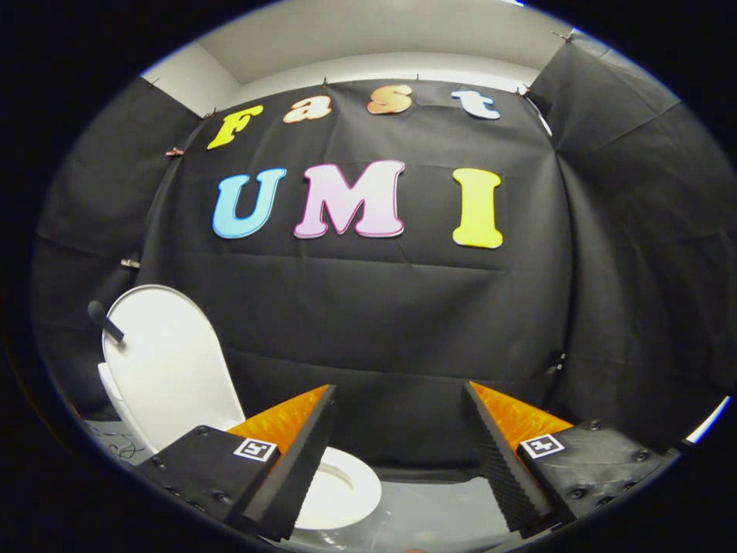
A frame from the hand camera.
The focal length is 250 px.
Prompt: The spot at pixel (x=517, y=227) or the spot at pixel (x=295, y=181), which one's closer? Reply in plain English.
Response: The spot at pixel (x=517, y=227), by the look of it.

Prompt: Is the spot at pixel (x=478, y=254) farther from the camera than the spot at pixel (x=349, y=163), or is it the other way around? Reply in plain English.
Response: Probably the spot at pixel (x=349, y=163).

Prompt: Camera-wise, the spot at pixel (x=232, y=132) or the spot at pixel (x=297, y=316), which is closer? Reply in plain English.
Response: Closer: the spot at pixel (x=297, y=316)

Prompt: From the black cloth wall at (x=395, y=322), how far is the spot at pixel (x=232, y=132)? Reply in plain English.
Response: Somewhere around 1466 mm.

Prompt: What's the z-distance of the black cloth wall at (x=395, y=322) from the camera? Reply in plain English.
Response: It's 734 mm away.

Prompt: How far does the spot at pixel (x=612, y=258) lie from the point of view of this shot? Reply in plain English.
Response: Approximately 537 mm.

